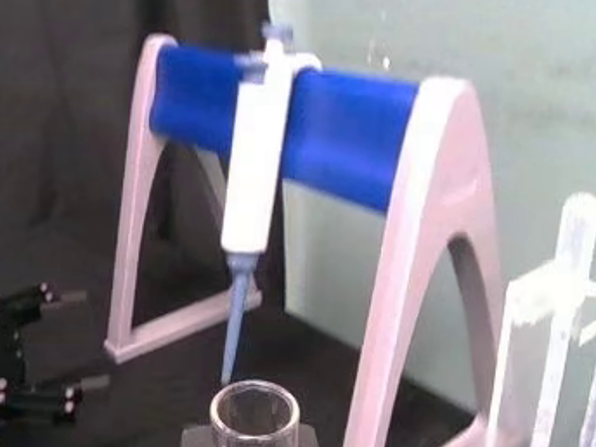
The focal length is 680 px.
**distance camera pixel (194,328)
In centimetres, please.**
64.3

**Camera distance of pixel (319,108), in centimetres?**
40.8

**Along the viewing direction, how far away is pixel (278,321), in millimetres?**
656

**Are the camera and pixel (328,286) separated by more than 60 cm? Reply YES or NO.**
YES

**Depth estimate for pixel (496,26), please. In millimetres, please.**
752

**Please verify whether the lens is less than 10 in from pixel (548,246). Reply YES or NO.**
NO

